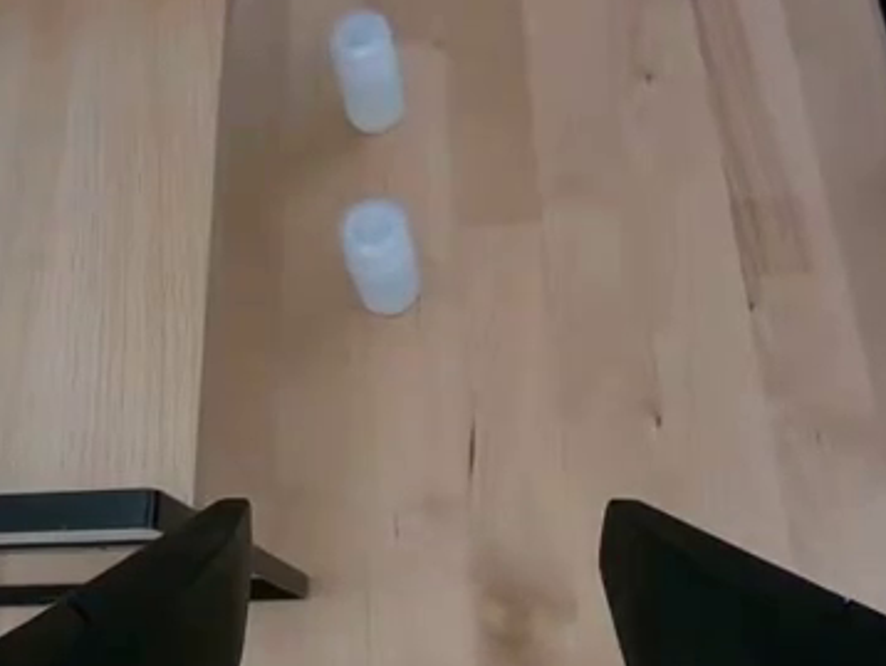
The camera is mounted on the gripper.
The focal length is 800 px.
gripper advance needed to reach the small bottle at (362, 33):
34.8 centimetres.
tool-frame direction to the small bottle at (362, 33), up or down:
Up.
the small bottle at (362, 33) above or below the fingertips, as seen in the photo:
Above.
